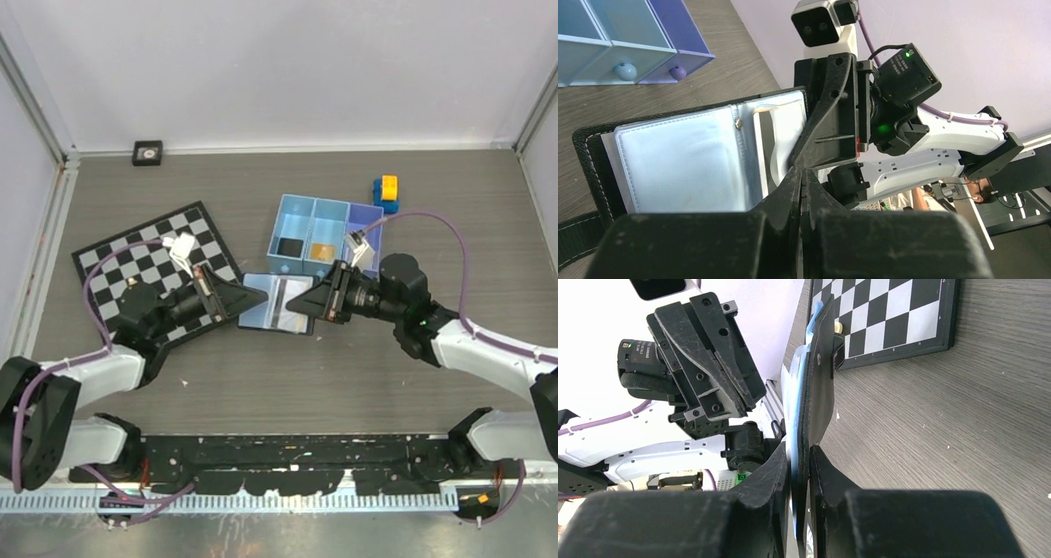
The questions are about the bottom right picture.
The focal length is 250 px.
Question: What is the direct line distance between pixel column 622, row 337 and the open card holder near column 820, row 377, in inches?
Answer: Around 25.2 inches.

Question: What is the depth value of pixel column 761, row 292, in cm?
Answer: Around 62.8 centimetres.

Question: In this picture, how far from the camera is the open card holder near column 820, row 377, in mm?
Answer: Around 146 millimetres.

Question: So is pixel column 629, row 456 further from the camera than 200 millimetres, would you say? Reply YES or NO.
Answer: YES.

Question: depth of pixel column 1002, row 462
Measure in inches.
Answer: Around 7.8 inches.

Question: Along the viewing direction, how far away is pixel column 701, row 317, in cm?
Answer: Around 20.4 centimetres.

